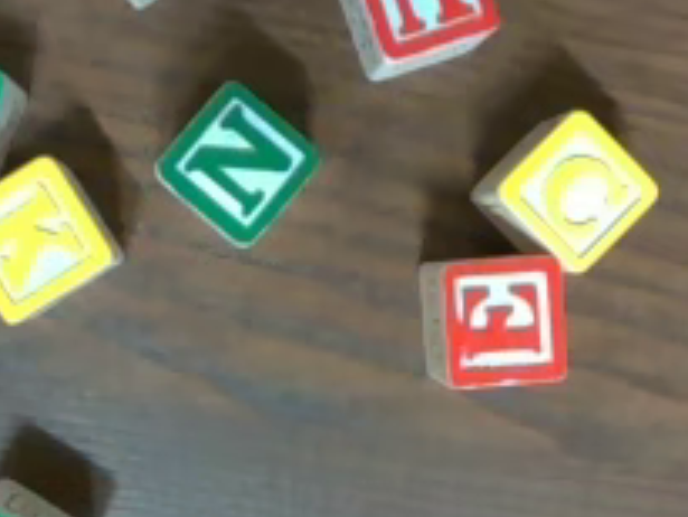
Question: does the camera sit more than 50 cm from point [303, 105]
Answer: no

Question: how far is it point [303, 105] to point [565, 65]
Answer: around 7.2 cm

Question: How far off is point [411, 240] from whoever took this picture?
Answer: around 29.4 cm

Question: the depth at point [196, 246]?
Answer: around 28.7 cm

